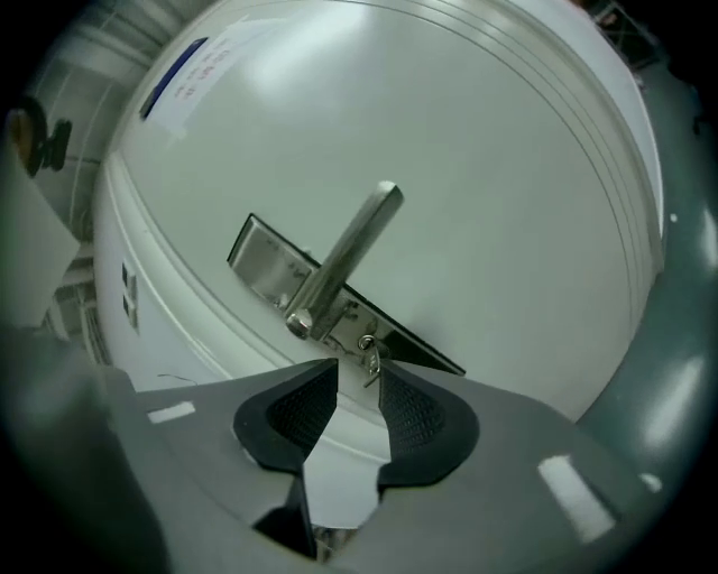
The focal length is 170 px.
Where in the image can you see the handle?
[352, 247]

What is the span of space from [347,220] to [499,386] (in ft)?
1.036

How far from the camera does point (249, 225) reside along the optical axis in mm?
166

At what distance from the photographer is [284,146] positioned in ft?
0.493

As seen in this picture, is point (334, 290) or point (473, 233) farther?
point (473, 233)

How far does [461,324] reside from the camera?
17.4 centimetres

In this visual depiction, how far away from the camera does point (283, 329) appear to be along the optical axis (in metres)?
0.194

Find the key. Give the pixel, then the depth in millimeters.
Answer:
[367,357], 182 millimeters

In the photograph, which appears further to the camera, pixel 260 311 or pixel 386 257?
pixel 260 311

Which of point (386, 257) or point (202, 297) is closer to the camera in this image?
point (386, 257)

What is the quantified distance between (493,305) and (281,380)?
0.218 meters

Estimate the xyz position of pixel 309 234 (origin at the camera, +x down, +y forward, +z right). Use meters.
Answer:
(-0.051, 0.169, -0.051)

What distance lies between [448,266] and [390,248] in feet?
0.208

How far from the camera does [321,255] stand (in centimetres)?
17.2

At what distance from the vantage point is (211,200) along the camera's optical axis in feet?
0.554

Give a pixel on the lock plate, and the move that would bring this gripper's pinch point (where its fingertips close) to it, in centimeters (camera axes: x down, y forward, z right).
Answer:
(264, 264), offset (-7.4, 6.4, -9.6)

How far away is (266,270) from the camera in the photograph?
0.563ft

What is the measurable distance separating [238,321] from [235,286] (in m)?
0.050

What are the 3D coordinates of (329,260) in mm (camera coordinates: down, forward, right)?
(-16, 113, -20)

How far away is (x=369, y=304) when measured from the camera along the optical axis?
0.178 metres
